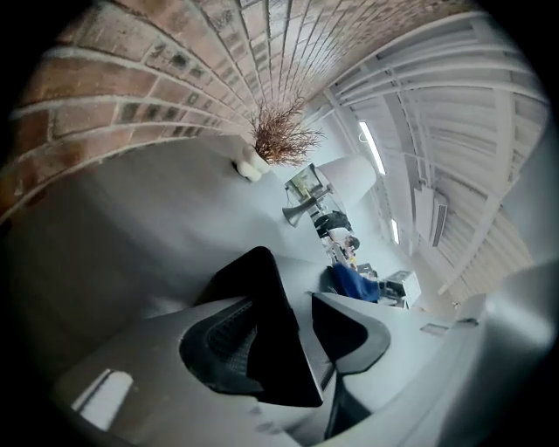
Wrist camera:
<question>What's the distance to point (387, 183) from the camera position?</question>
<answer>Looks like 2.947m.</answer>
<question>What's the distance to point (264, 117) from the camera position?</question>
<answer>Looks like 0.296m.</answer>
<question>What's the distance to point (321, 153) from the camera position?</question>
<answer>Looks like 3.246m.</answer>
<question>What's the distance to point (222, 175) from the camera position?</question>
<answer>Looks like 0.293m.</answer>
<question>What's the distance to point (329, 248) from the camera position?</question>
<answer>Looks like 1.897m.</answer>
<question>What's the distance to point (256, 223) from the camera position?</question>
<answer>Looks like 0.308m.</answer>
